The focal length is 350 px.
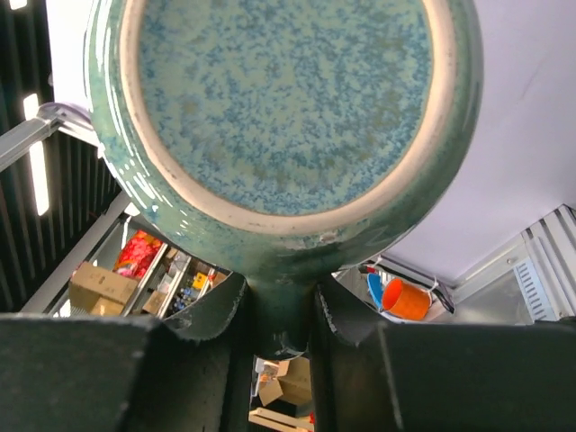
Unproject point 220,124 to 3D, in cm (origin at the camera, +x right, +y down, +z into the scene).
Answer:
(-1.7, -2.2, 8.5)

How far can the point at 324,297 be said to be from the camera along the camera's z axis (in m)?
0.102

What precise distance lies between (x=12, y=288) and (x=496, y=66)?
167.06 inches

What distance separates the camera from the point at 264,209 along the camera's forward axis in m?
0.087

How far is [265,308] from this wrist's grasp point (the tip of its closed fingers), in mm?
39

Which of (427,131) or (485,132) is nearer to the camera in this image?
(427,131)

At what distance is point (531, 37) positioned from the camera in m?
0.462

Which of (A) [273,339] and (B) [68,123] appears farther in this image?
(B) [68,123]

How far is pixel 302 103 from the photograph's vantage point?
0.087 m

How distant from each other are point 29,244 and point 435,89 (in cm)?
411.1

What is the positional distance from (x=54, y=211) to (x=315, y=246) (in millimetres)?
4197

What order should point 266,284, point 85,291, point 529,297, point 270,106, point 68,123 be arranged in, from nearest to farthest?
1. point 270,106
2. point 266,284
3. point 529,297
4. point 68,123
5. point 85,291

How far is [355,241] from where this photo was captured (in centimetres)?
9.2

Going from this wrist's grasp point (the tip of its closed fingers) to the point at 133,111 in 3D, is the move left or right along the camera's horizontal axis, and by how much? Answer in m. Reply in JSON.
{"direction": "left", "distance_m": 0.033}

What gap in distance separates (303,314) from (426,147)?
0.063m

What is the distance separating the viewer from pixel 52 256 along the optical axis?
3756 millimetres

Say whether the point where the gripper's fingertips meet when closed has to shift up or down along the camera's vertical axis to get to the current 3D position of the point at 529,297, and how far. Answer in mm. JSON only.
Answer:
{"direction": "down", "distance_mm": 125}

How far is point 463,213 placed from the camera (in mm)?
679

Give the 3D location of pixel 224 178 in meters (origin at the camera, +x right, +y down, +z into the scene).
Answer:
(-0.016, -0.009, 0.086)

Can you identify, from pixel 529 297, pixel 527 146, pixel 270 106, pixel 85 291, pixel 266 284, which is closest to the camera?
pixel 270 106

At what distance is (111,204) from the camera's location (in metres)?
4.446

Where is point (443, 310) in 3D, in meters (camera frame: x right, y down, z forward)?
(0.038, 0.023, 0.086)

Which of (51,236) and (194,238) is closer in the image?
(194,238)

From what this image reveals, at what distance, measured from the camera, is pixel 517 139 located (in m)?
0.555

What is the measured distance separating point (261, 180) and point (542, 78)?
1.882 feet

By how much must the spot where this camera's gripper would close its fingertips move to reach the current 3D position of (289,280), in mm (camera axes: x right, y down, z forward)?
(3, 1, -47)

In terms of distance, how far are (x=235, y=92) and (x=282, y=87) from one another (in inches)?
0.45
